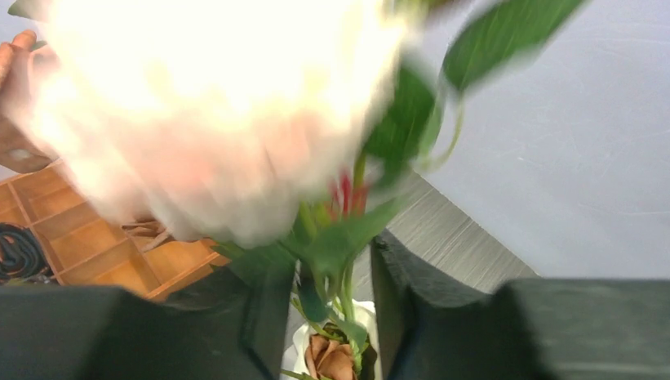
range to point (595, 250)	20.0 inches
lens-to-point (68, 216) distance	18.1 inches
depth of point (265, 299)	3.4 inches
